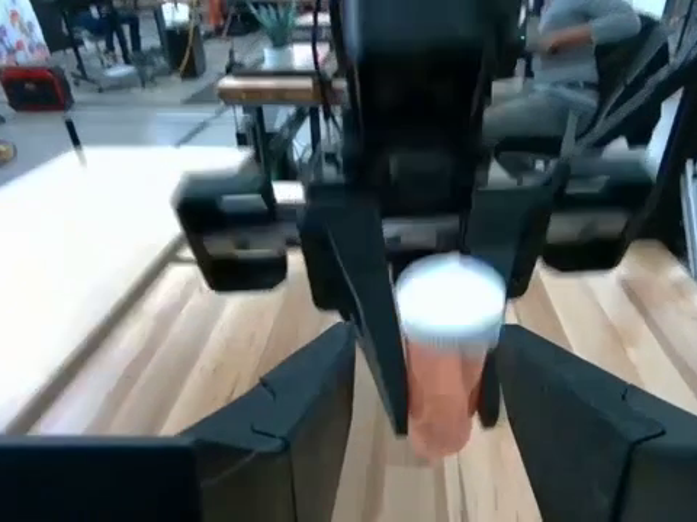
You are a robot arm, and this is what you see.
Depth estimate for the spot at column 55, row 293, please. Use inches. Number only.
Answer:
11.6
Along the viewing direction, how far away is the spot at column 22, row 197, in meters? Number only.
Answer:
0.423
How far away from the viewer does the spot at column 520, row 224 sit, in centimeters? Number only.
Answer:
15.9
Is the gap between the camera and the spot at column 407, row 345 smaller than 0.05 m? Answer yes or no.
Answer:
No.
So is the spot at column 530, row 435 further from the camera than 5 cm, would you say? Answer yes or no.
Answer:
Yes.
